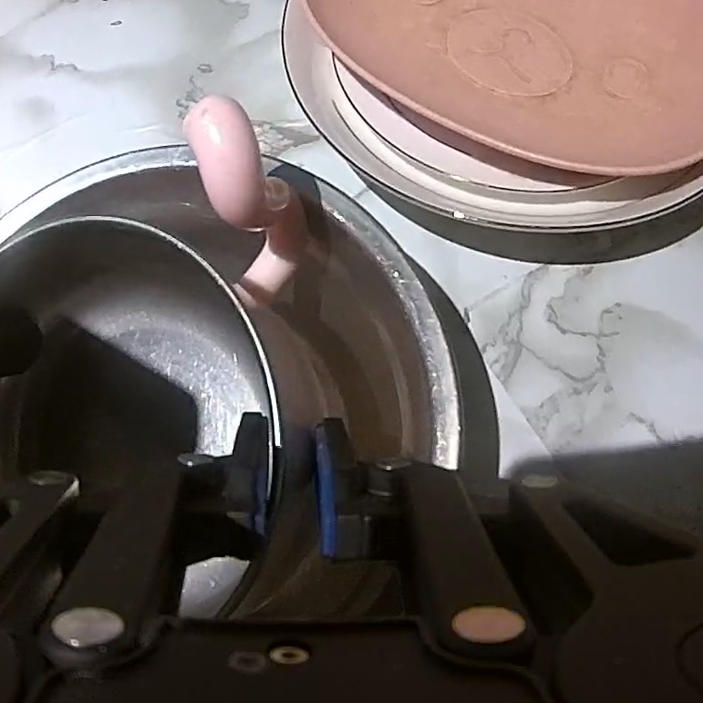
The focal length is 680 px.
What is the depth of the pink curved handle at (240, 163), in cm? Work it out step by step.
Actual size ≈ 5.2 cm
Opposite edges: (216, 96), (285, 285)
Size in pixels = √((285 - 216)² + (285 - 96)²) = 201 px
Distance from the camera = focal length · actual size / size in pixels = 680 · 5.2 / 201 = 17.6 cm
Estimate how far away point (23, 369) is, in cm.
18.3
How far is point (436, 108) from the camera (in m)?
0.248
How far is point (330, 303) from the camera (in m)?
0.183
